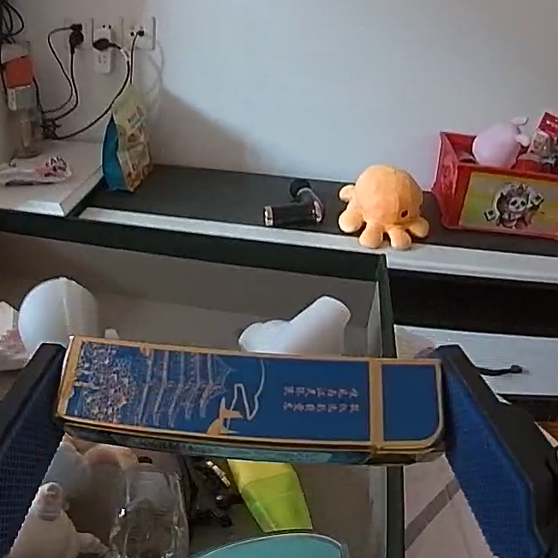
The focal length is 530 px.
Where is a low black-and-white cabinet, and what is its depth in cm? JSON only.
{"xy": [498, 263], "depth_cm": 101.1}
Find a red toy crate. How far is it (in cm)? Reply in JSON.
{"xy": [509, 199], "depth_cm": 107.9}
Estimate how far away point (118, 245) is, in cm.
33.6
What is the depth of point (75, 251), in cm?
34.1
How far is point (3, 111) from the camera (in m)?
1.235
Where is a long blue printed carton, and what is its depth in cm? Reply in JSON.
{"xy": [249, 399], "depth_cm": 9.8}
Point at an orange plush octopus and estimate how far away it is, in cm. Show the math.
Pixel: (381, 202)
Edge pixels: (343, 206), (422, 208)
Size in the image = √((422 − 343)² + (208 − 206)²) = 79 px
Real size ≈ 16.7 cm
Depth = focal length × real size ÷ size in the image = 530 × 16.7 ÷ 79 = 112.0 cm
